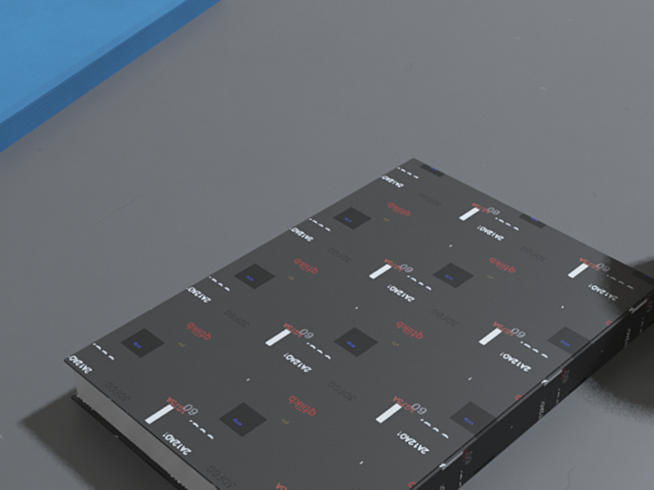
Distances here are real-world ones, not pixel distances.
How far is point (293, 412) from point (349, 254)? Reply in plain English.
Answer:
The vector from point (293, 412) to point (349, 254) has a length of 9.0 centimeters.
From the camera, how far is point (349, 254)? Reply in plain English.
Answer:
In this image, the depth of point (349, 254) is roughly 45.5 centimeters.
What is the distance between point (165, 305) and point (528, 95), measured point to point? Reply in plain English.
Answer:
distance from point (165, 305) to point (528, 95) is roughly 25.6 centimeters
